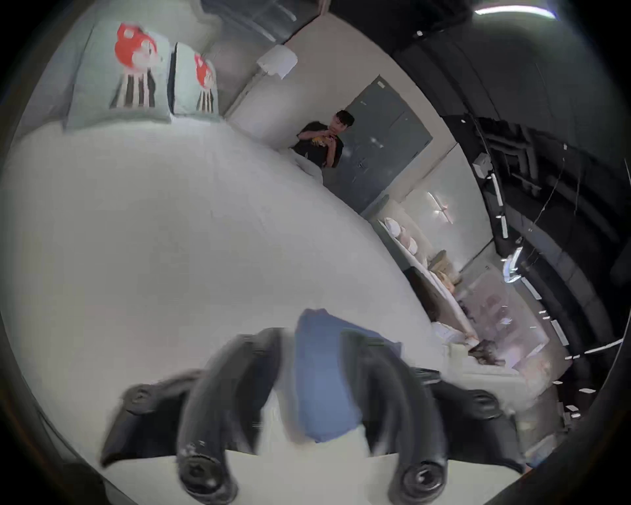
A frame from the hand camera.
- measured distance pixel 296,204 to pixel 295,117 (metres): 2.38
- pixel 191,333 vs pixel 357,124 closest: pixel 191,333
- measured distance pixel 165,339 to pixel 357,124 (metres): 3.15
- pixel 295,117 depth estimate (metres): 2.21
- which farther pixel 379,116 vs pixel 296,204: pixel 379,116
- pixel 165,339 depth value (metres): 0.12
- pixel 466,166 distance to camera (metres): 2.80
